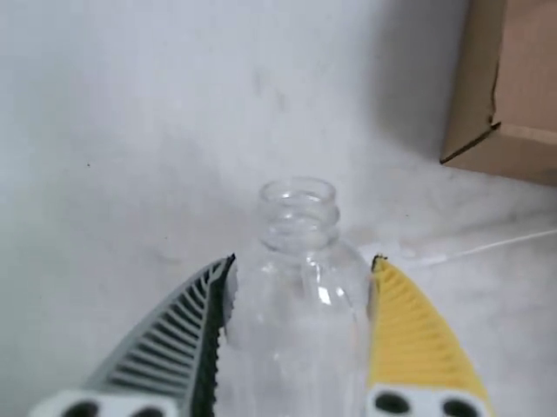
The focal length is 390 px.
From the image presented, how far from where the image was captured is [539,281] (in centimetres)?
16.3

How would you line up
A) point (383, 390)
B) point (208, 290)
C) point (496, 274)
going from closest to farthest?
point (383, 390), point (208, 290), point (496, 274)

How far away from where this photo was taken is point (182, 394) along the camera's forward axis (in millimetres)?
79

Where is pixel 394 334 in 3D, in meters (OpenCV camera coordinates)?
(0.028, 0.030, 0.096)

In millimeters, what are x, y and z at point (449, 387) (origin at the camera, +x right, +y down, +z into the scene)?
(34, 36, 80)

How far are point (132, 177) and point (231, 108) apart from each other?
0.058 meters

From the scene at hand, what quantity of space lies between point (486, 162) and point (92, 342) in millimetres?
188

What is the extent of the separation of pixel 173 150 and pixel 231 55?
5.4 cm

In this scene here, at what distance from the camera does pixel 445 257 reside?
169 millimetres

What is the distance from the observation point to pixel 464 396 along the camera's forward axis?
0.249 ft

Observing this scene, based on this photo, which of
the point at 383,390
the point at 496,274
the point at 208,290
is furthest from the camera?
the point at 496,274

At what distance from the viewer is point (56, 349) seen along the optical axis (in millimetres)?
184

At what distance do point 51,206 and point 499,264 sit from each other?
0.209 m

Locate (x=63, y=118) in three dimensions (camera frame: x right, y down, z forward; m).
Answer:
(-0.109, -0.046, 0.199)

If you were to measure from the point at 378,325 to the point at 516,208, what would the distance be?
0.106 meters

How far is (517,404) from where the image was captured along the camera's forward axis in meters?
0.159

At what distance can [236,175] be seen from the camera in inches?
7.21

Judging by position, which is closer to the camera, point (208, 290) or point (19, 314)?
point (208, 290)

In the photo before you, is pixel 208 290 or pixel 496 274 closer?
pixel 208 290

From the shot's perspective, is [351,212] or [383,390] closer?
[383,390]

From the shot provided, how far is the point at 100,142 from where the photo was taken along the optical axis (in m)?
0.195

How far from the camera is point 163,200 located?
18.7 cm

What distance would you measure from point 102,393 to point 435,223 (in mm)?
142
